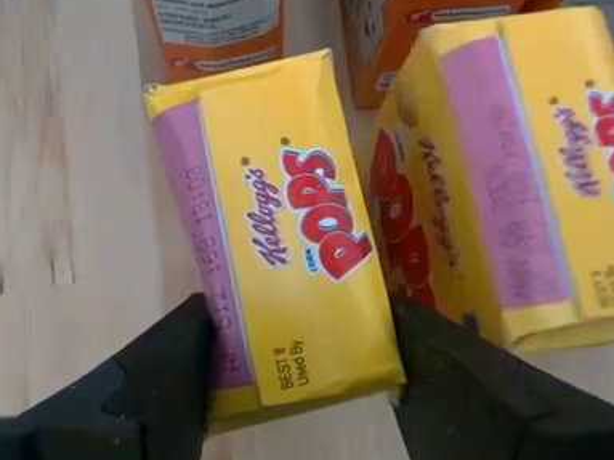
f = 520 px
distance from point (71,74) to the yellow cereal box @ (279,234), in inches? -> The direct distance between point (71,74) and the yellow cereal box @ (279,234) works out to 9.3 inches.
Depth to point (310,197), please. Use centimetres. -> In this image, the depth of point (310,197) is roughly 9.6 centimetres.
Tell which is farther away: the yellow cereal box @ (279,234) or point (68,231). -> Checking the yellow cereal box @ (279,234) against point (68,231), the farther from the camera turns out to be point (68,231).
